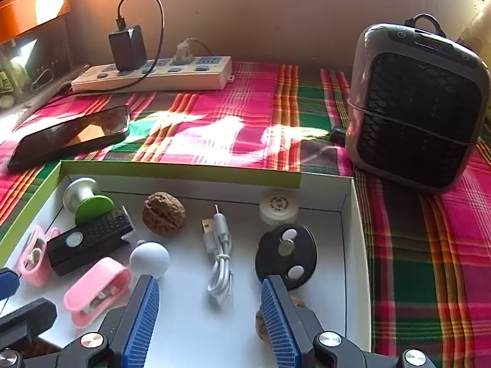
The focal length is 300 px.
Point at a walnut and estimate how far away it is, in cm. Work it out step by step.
Position in the image: (162, 210)
Endpoints: (147, 198), (178, 229)
Span in the image = √((178 − 147)² + (229 − 198)²) = 44 px
Physical span ≈ 3.0 cm
Distance = focal length × physical span / span in the image = 300 × 3.0 / 44 = 20.5 cm
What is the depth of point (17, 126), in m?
0.44
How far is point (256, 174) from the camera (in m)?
0.21
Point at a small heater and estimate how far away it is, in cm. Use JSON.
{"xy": [419, 88], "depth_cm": 16.1}
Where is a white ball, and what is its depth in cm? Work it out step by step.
Position in the image: (149, 258)
Endpoints: (130, 255), (169, 263)
Span in the image = √((169 − 130)² + (263 − 255)²) = 40 px
Physical span ≈ 2.5 cm
Distance = focal length × physical span / span in the image = 300 × 2.5 / 40 = 18.8 cm
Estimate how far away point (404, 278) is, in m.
0.17
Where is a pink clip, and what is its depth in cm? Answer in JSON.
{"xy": [103, 284], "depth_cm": 16.6}
